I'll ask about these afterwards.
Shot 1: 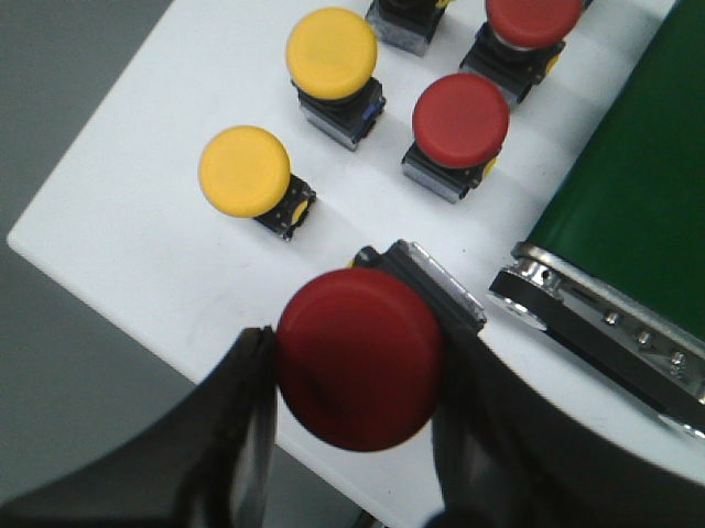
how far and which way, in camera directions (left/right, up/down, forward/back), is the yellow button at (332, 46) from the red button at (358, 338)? left: 1.0 cm, then up: 10.1 cm, then forward: 11.1 cm
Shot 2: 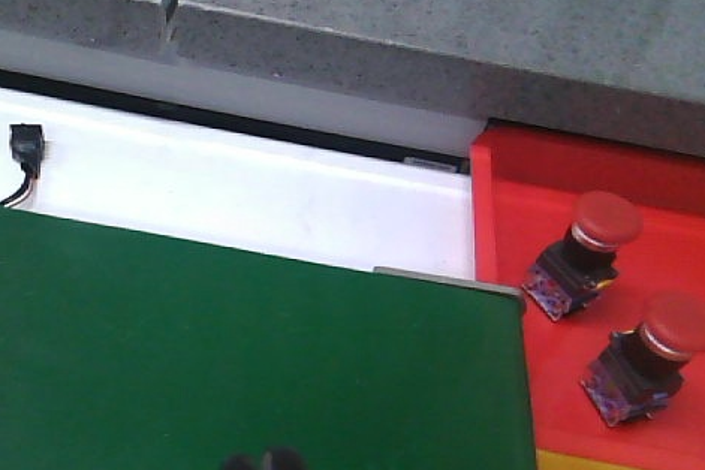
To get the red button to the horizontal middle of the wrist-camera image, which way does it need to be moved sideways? left
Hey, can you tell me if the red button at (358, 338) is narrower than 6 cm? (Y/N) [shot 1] Y
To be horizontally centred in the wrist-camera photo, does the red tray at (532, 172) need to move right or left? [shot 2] left
